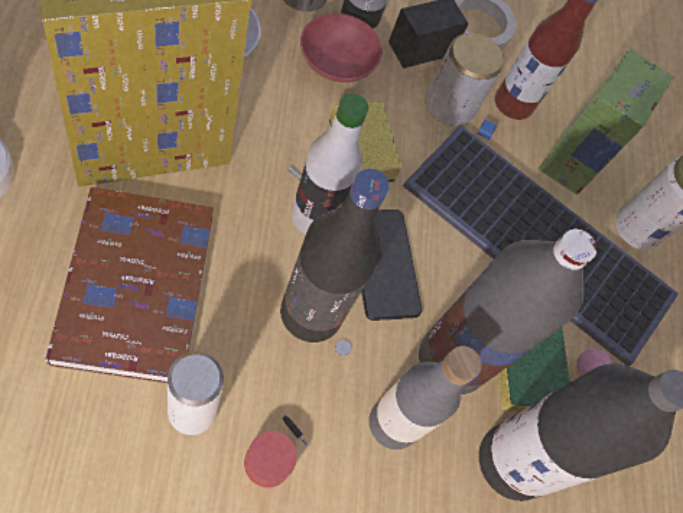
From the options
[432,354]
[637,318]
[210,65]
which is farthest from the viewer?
[637,318]

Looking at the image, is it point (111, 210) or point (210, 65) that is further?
point (111, 210)

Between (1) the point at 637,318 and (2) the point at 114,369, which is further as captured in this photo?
(1) the point at 637,318

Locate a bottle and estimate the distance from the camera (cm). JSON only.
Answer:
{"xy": [549, 51], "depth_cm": 97.6}

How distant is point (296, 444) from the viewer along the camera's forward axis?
84.1 centimetres

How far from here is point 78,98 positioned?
770 millimetres

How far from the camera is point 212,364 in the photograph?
0.72 metres

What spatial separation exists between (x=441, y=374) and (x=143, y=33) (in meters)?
0.42

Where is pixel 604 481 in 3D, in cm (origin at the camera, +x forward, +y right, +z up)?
(89.6, 30.1, -25.9)

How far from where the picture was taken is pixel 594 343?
97.1 centimetres

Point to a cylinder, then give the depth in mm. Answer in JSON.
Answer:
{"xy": [270, 458], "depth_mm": 789}

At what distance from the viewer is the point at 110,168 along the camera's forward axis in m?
0.90

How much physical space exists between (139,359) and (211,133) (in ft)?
0.91

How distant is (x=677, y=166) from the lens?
0.93 metres

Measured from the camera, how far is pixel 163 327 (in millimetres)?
841

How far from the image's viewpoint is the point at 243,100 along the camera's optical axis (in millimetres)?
1020

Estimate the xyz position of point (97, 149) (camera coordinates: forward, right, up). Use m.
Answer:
(0.859, -0.278, 0.122)

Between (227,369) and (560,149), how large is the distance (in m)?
0.52

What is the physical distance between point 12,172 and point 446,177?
54.3cm
